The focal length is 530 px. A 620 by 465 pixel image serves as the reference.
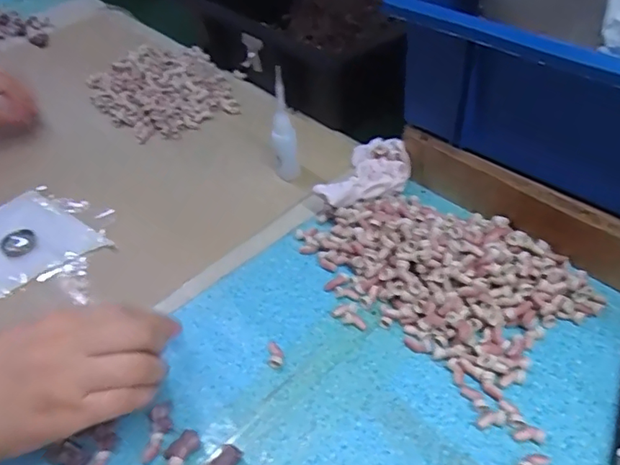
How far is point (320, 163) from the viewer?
53.6 centimetres

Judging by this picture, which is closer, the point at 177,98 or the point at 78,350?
the point at 78,350

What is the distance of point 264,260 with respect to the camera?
1.472 feet

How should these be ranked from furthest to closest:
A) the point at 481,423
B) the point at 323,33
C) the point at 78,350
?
the point at 323,33 → the point at 481,423 → the point at 78,350

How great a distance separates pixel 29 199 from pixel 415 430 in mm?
408

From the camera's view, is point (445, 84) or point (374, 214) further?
point (374, 214)

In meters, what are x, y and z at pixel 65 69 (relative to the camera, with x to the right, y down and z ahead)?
(-0.332, -0.222, 0.719)

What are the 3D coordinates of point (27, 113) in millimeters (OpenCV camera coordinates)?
(-314, -132, 587)

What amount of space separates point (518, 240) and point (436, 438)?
0.529 feet

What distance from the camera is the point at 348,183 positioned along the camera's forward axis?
1.540ft

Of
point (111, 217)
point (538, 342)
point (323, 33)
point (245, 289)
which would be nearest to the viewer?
point (538, 342)

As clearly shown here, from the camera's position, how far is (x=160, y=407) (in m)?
0.350

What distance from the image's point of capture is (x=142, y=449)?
33.3 centimetres

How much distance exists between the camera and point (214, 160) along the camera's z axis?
1.753ft

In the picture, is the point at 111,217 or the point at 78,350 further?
the point at 111,217

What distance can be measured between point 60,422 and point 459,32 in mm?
353

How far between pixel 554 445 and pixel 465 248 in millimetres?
142

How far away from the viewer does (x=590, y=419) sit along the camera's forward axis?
34.1cm

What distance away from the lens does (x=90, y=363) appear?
0.299 metres

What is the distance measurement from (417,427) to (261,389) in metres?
0.107

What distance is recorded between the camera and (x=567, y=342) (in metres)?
0.380

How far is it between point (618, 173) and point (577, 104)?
0.055 metres

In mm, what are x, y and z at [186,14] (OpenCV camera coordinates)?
(-163, -290, 701)
